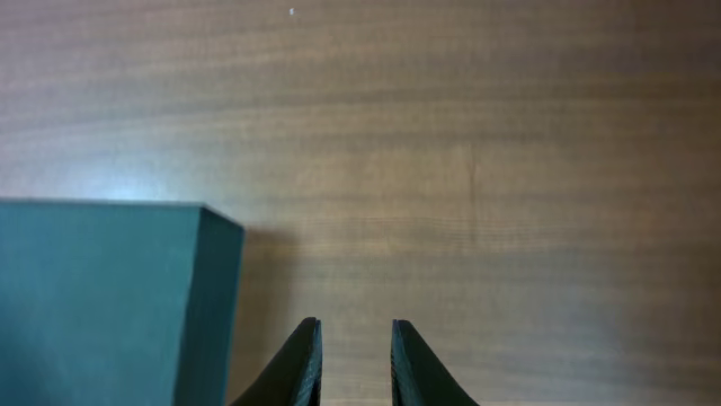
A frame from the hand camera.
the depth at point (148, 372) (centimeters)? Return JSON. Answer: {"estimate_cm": 23.3}
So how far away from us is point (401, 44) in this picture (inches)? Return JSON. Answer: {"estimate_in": 14.8}
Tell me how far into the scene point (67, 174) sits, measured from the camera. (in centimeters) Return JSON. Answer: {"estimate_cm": 37.3}
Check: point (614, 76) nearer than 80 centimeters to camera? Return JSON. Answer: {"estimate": true}
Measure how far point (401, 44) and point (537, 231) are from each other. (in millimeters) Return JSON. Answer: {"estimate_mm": 226}
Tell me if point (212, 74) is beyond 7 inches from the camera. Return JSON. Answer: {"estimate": true}
